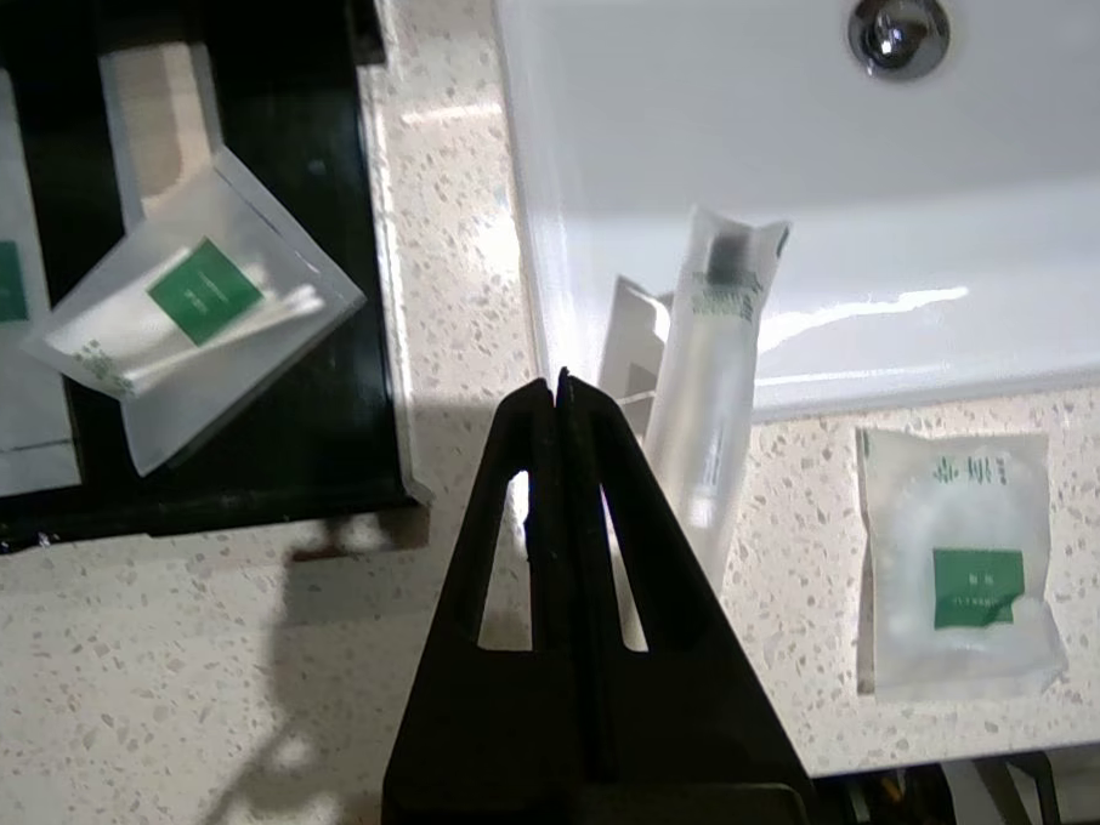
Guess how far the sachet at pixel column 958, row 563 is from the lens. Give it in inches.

approx. 10.4 in

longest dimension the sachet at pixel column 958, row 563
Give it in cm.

approx. 9.0 cm

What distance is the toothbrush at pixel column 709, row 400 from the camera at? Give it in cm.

approx. 27.6 cm

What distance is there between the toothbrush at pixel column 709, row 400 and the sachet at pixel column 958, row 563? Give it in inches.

approx. 3.9 in

